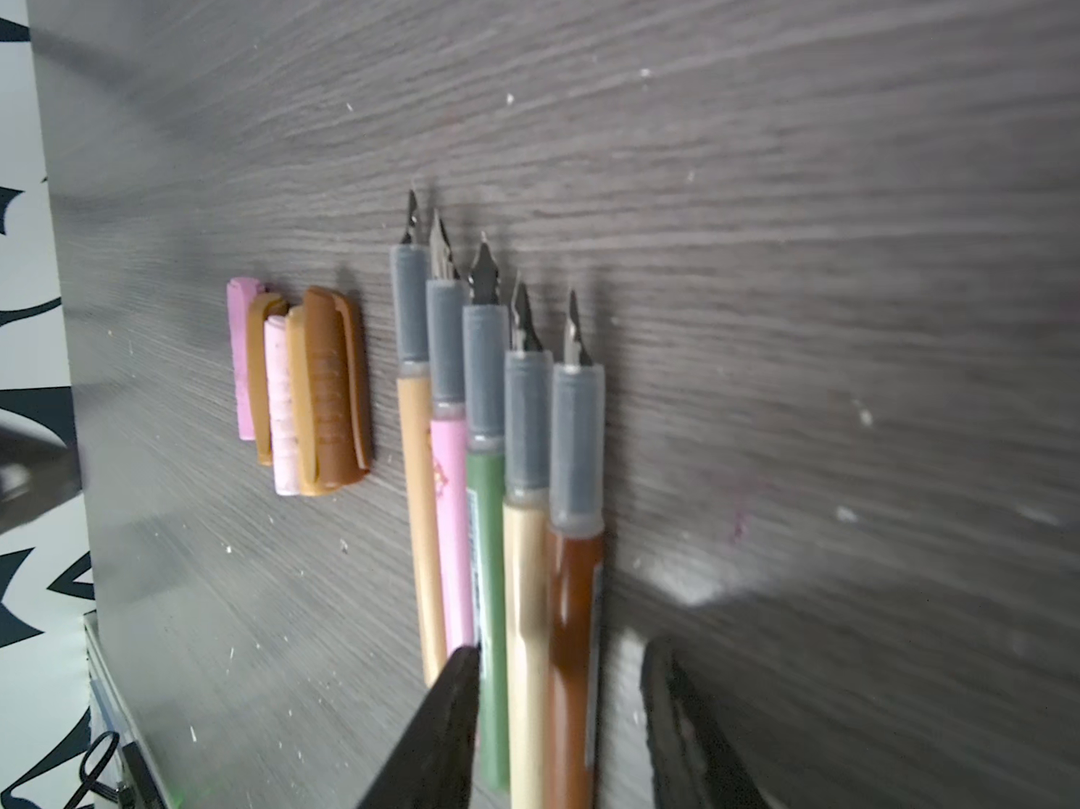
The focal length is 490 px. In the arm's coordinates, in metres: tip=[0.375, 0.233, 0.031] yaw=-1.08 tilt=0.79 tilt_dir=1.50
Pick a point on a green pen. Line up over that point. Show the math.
Green pen: at (486, 316)
Going straight down, the gripper lands at: (580, 655)
Offset right in the picture ≈ -0.024 m
Offset up in the picture ≈ 0.065 m
Picture right, in the arm's axes = (cos(yaw), sin(yaw)) = (cos(-1.08), sin(-1.08)) = (0.471, -0.882)
Picture up, in the arm's axes = (-sin(yaw), cos(yaw)) = (0.882, 0.471)
Move = offset right × picture right + offset up × picture up = -0.024 × (0.471, -0.882) + 0.065 × (0.882, 0.471) = (0.046, 0.052) m
Target = tip + move = (0.375, 0.233) + (0.046, 0.052) = (0.421, 0.285) m
Distance to move = √(0.046² + 0.052²) = 0.069 m
Lined up before the move (within 0.02 m)? 0.069 ≥ 0.02, so no
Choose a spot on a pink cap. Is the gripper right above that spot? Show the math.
Pink cap: at (244, 286)
Going straight down, the gripper lands at: (580, 655)
Offset right in the picture ≈ -0.149 m
Offset up in the picture ≈ 0.081 m
Picture right, in the arm's axes = (cos(yaw), sin(yaw)) = (cos(-1.08), sin(-1.08)) = (0.471, -0.882)
Picture up, in the arm's axes = (-sin(yaw), cos(yaw)) = (0.882, 0.471)
Move = offset right × picture right + offset up × picture up = -0.149 × (0.471, -0.882) + 0.081 × (0.882, 0.471) = (0.001, 0.170) m
Target = tip + move = (0.375, 0.233) + (0.001, 0.170) = (0.376, 0.403) m
Distance to move = √(0.001² + 0.170²) = 0.170 m
Lined up (within 0.02 m)? 0.170 ≥ 0.02, so no
